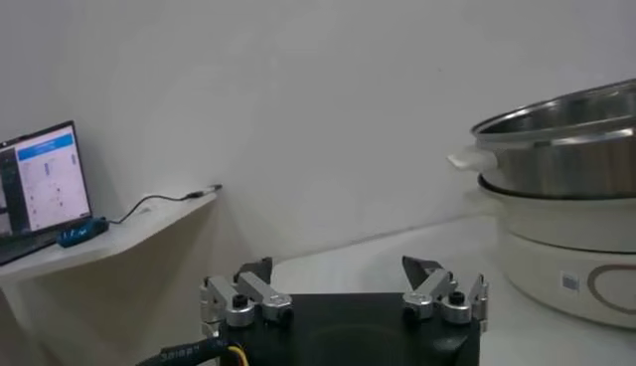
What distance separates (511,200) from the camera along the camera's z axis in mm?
374

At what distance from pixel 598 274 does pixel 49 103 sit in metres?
1.110

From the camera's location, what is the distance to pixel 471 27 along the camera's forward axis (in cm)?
65.0

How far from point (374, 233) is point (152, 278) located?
59.9cm

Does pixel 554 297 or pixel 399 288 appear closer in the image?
pixel 554 297

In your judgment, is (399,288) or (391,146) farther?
(391,146)

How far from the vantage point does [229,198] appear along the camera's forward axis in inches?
31.23

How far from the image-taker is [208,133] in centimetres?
76.7

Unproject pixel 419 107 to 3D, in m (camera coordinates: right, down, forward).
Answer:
(0.211, -0.167, 0.696)

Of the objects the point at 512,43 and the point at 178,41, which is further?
the point at 178,41

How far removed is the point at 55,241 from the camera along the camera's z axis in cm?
66.1

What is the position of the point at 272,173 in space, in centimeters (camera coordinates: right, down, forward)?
(-11.3, -2.9, 76.7)

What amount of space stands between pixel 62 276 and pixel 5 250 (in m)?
0.216

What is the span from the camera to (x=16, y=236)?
31.91 inches

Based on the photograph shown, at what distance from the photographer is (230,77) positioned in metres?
0.733

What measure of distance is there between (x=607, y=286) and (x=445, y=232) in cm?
36.6

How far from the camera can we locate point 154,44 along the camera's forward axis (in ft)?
2.427

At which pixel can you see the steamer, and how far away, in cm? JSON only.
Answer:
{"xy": [561, 139], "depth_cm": 30.6}
